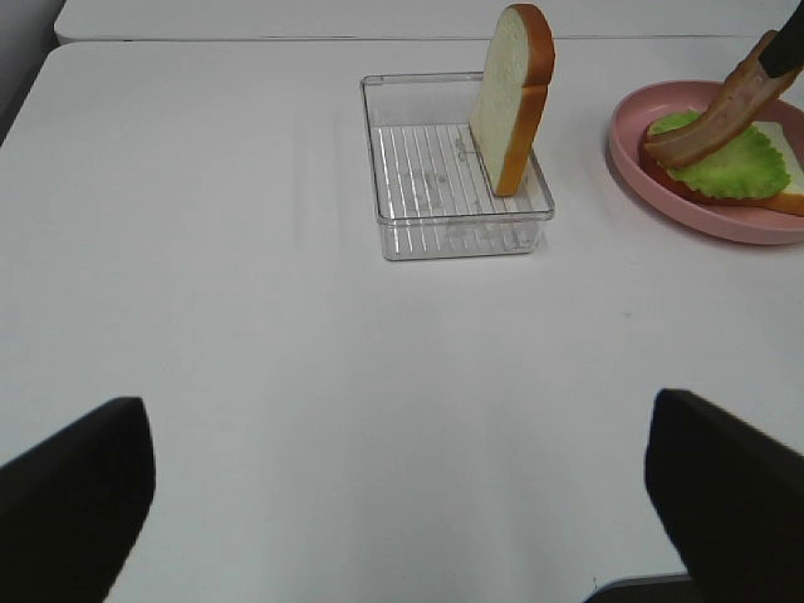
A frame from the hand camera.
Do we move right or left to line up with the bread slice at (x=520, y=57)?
The bread slice at (x=520, y=57)? right.
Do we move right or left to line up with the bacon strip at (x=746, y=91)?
The bacon strip at (x=746, y=91)? right.
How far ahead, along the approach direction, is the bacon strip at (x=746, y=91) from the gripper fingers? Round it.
About 37cm along the axis.
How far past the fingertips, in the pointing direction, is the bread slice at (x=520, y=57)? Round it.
Roughly 38cm ahead of the tips.
